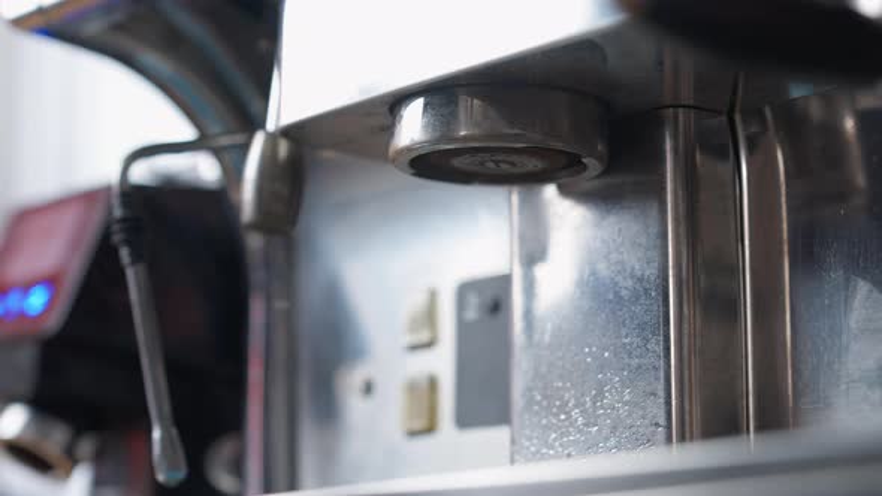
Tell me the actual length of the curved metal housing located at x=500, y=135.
Around 7.2 cm
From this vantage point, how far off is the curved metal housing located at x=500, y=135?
Around 67.7 cm
